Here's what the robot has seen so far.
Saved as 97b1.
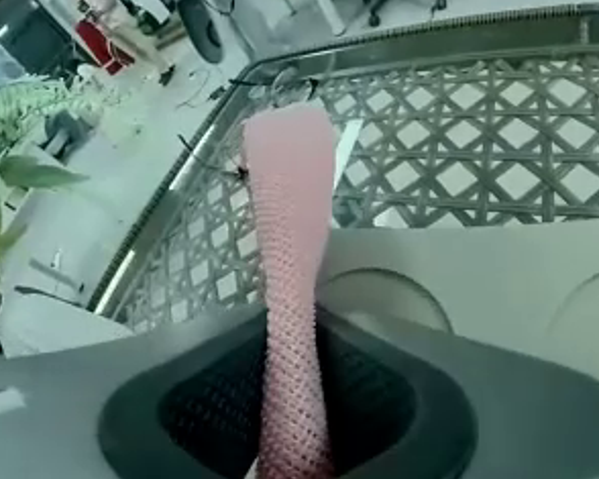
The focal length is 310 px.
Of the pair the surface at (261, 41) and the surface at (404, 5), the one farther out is the surface at (261, 41).
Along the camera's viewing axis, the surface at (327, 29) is one hundred sixty-eight centimetres out.
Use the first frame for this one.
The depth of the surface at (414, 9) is one hundred thirty centimetres.
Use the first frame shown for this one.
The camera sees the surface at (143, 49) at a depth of two hundred fifty-eight centimetres.
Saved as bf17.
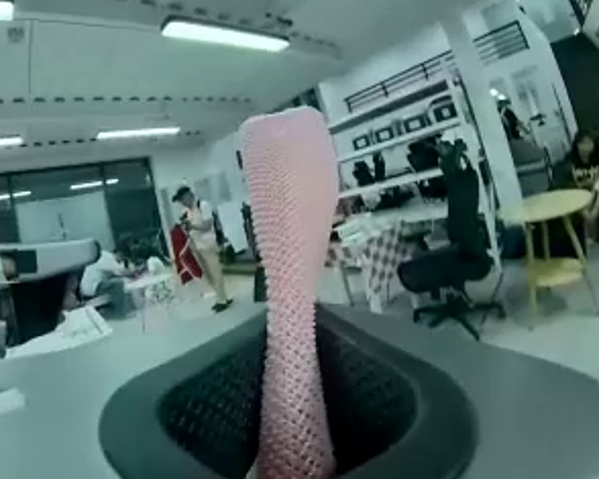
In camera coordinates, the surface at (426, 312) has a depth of two hundred twenty-two centimetres.
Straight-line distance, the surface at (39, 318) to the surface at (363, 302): two hundred ninety-two centimetres.
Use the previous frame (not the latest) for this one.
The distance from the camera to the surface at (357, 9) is one hundred fifty-nine centimetres.
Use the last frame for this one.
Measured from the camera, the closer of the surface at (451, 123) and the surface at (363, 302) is the surface at (451, 123).
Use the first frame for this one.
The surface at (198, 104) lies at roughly two hundred nineteen centimetres from the camera.
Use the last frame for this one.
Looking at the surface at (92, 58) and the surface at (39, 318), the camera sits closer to the surface at (39, 318).
